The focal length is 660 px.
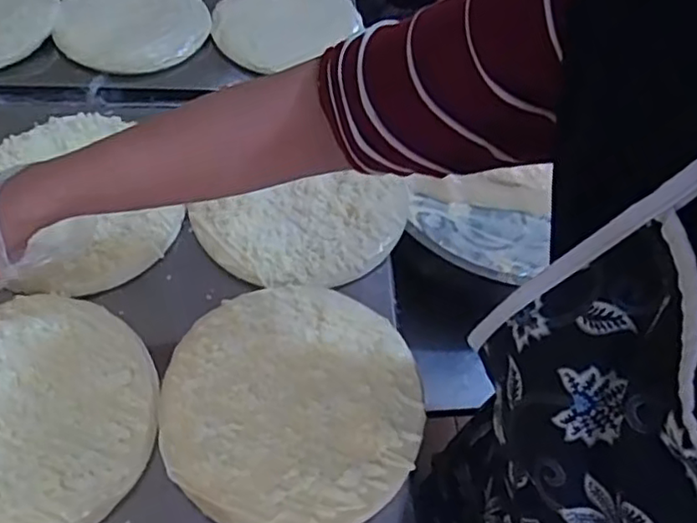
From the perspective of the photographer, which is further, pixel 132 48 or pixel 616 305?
pixel 132 48

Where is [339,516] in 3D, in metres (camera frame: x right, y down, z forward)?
(-0.007, 0.182, 0.473)

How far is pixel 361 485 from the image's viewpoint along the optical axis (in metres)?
0.48

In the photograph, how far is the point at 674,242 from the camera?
24.7cm

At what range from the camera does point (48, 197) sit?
415 mm

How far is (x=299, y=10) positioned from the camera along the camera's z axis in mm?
906

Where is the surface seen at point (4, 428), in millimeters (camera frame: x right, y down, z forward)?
(-257, 125, 485)

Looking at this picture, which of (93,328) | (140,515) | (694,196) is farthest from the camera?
(93,328)

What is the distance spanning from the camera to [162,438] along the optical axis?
1.629 feet

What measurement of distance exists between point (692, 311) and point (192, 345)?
0.39m

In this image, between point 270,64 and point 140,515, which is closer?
point 140,515

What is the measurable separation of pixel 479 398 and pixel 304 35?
0.52 meters

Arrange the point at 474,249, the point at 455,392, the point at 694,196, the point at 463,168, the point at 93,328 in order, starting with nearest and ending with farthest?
the point at 694,196 → the point at 463,168 → the point at 93,328 → the point at 455,392 → the point at 474,249

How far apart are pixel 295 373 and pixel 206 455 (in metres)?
0.09

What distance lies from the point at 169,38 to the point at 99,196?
1.578ft

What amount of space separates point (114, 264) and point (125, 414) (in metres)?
0.14

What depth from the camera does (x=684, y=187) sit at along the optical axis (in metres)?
0.25

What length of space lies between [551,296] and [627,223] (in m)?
0.05

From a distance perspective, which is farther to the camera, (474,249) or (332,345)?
(474,249)

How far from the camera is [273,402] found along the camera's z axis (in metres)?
0.51

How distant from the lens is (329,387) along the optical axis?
51.9 centimetres

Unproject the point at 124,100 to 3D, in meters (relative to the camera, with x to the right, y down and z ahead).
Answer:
(-0.284, -0.203, 0.828)

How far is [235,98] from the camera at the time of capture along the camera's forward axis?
436 millimetres
